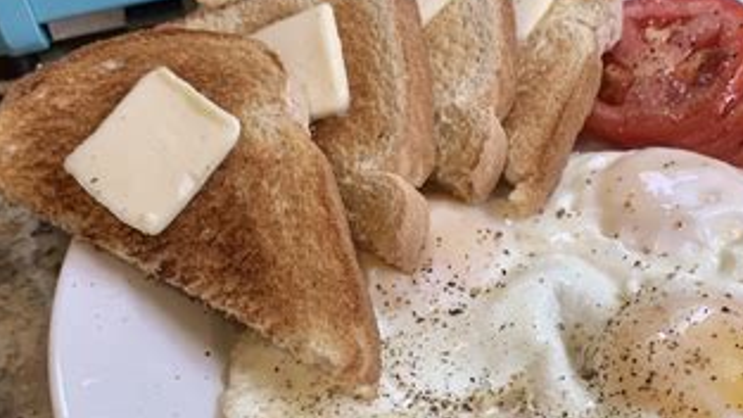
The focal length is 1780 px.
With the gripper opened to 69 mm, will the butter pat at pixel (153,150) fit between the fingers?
yes
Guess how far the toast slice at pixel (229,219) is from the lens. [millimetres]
roughly 456 mm
